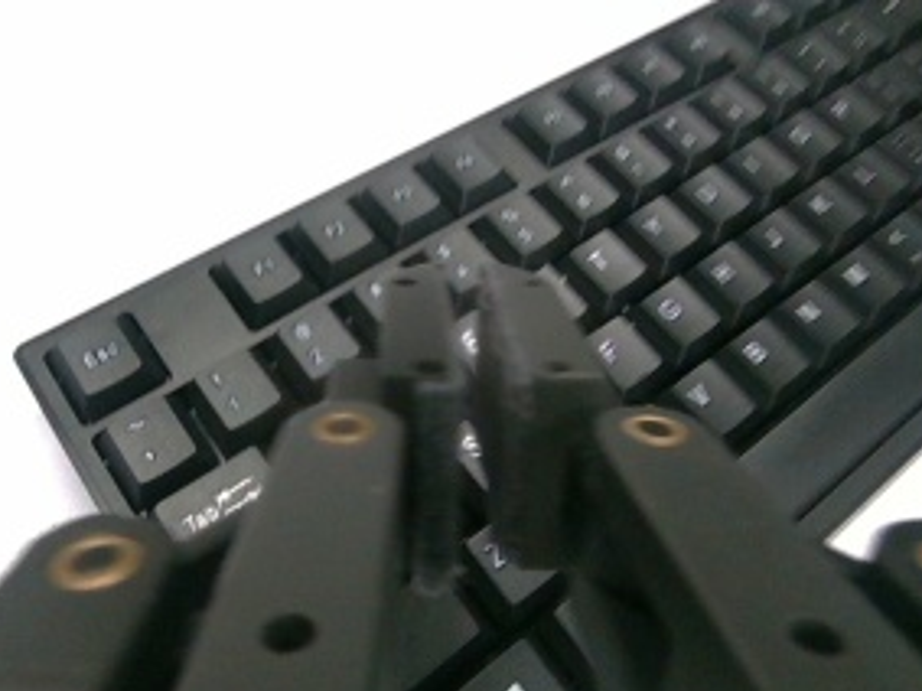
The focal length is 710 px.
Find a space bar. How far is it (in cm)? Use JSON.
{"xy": [874, 396], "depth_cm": 15.4}
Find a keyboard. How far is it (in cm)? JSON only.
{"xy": [793, 193], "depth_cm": 18.3}
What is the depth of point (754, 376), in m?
0.152
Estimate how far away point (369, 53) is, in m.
0.218
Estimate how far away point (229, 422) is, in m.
0.135
